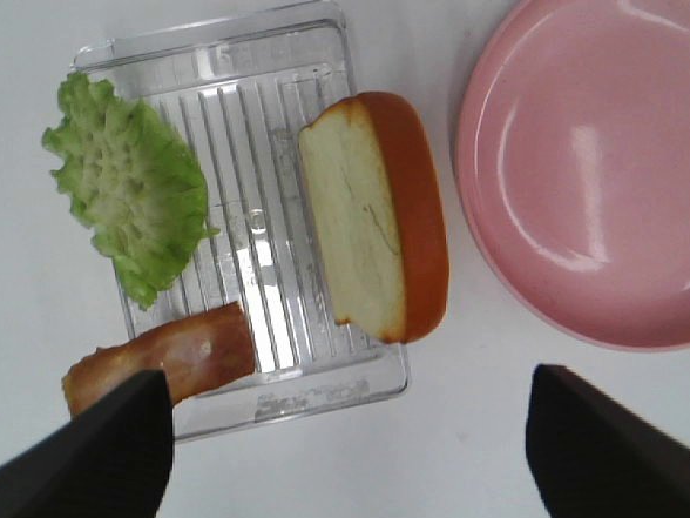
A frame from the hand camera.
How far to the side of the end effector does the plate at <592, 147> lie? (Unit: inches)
right: 5.6
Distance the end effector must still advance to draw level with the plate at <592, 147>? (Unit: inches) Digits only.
9.0
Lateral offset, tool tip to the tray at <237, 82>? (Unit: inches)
left: 2.3
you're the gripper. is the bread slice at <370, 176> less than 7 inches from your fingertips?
Yes
